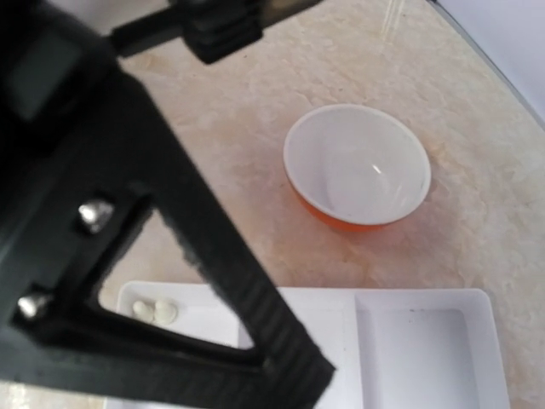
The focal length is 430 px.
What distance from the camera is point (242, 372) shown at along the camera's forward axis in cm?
8.8

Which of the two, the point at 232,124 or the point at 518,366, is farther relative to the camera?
the point at 232,124

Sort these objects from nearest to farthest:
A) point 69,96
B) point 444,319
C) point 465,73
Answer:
point 69,96
point 444,319
point 465,73

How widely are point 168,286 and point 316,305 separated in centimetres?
10.6

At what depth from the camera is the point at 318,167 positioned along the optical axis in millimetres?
374

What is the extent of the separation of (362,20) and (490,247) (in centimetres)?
33.3

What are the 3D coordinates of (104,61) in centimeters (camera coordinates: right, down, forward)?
(-2.8, -2.5, 7.1)

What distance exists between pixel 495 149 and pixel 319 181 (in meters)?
0.205

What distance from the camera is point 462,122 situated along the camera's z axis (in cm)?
44.1

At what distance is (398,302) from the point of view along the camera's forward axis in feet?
1.023

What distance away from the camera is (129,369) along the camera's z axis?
3.14 inches

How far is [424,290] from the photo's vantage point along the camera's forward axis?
11.66 inches

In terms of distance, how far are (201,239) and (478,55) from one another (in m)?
0.551

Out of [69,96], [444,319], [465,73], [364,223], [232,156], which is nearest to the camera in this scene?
[69,96]

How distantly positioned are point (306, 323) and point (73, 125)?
0.264 metres

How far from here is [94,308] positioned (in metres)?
0.108

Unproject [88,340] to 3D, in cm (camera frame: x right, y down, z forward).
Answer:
(-3.9, 3.0, 8.9)

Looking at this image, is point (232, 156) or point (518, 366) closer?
point (518, 366)

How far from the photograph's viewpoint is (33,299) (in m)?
0.076

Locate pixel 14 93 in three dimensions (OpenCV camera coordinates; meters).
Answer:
(-0.041, -0.018, 0.062)

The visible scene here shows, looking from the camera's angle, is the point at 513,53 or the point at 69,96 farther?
the point at 513,53

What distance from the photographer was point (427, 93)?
0.462m

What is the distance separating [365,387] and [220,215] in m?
0.257
